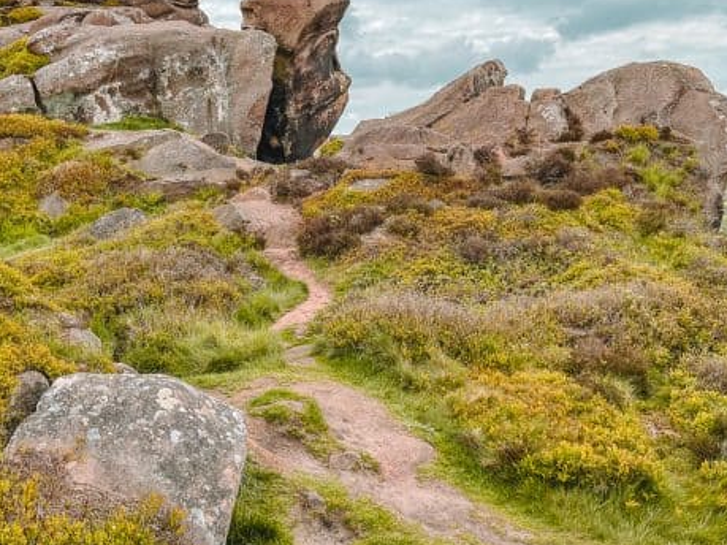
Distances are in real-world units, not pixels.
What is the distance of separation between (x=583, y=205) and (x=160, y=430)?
19.1 m

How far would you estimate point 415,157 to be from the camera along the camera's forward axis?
32199mm

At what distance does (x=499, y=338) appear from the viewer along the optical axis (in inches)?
535

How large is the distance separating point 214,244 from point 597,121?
22515mm

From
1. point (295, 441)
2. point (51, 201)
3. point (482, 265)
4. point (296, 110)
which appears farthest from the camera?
point (296, 110)

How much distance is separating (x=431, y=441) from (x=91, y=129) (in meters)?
26.3

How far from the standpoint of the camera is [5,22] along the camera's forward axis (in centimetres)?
4415

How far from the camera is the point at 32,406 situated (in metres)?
7.62

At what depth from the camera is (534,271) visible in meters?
18.4

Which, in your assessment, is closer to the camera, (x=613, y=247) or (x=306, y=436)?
(x=306, y=436)

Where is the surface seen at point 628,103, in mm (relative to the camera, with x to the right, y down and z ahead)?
(12927, -8303, 35369)

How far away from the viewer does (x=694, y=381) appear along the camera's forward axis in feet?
40.7

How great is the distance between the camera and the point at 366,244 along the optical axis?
20.7 metres

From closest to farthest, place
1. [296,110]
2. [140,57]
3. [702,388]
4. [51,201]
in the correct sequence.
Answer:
[702,388]
[51,201]
[140,57]
[296,110]

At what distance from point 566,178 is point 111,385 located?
22.0m

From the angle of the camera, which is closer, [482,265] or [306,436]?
[306,436]

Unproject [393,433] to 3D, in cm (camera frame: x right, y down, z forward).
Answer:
(42, 232, 1058)

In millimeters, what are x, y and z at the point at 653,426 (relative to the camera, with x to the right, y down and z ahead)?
(4450, 2359, 11505)

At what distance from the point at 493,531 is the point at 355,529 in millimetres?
1653

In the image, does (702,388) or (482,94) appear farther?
(482,94)

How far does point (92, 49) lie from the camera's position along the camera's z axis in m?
34.0

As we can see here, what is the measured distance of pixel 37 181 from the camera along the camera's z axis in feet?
84.5

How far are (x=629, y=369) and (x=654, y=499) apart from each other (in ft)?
12.0
